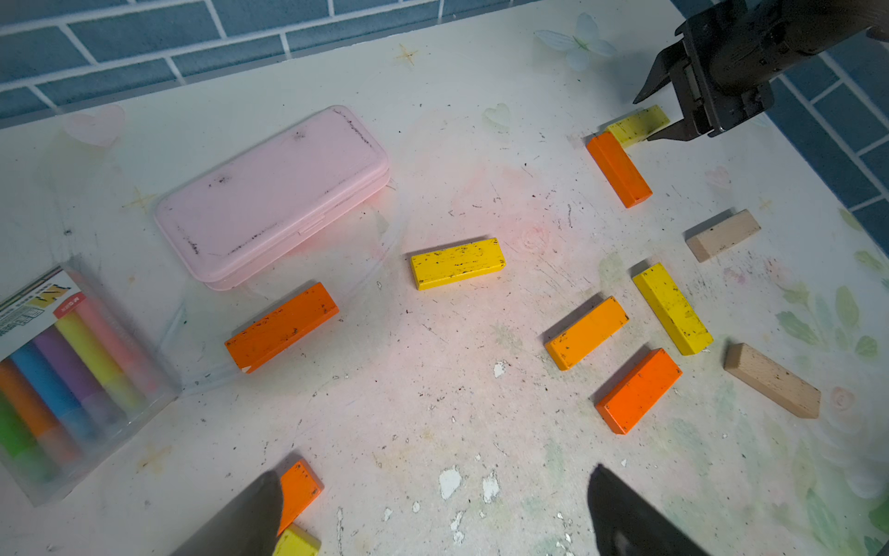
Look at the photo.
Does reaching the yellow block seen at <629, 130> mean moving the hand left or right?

right

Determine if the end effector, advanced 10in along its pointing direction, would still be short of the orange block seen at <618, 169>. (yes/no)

yes

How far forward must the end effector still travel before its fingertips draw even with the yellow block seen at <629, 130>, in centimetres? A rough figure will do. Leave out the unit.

36

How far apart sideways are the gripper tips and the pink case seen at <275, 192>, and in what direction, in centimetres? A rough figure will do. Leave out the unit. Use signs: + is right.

-14

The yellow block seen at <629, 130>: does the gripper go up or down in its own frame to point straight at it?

up

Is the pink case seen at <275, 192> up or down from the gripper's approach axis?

up

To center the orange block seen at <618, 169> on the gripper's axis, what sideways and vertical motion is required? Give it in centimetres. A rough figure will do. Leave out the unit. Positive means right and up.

+21, +5

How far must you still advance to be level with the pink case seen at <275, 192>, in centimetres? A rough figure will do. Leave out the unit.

22

